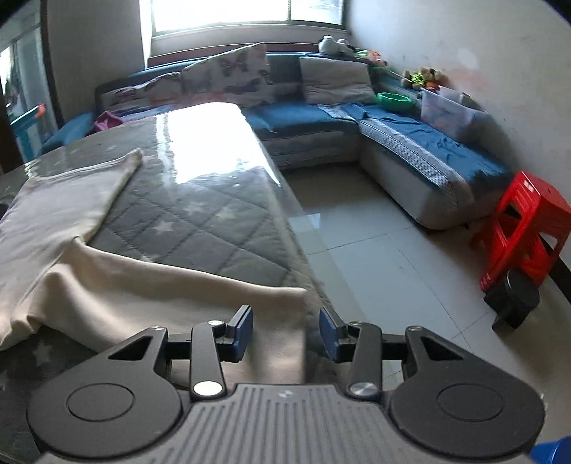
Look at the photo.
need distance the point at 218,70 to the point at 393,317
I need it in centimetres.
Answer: 180.7
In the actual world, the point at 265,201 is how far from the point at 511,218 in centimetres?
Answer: 131.1
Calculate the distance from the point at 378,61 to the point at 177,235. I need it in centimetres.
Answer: 245.8
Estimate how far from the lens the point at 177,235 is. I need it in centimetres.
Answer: 23.8
